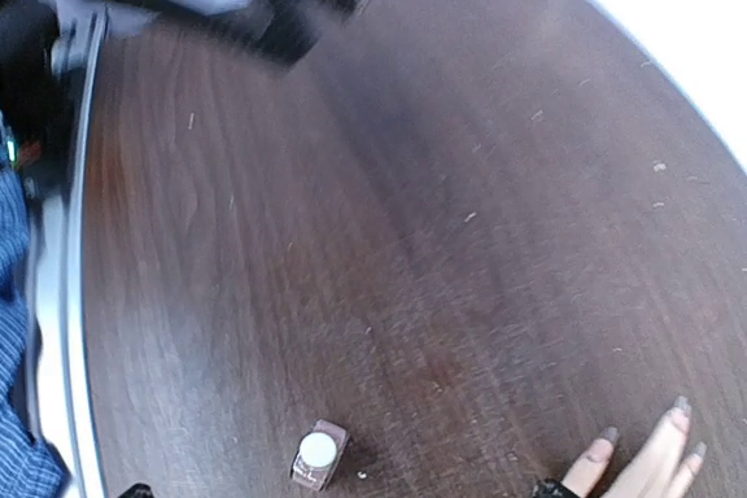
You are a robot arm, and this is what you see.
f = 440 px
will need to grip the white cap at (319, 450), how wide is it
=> 1.6 centimeters
